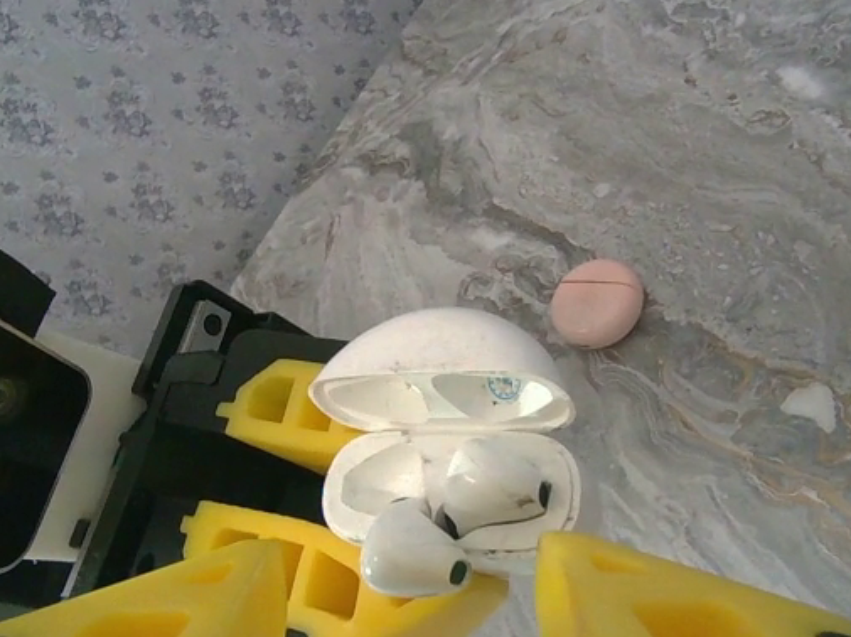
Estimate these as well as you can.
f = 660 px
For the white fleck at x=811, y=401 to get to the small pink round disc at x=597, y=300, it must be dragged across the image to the left.
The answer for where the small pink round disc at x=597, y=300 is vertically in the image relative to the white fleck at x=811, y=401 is up.
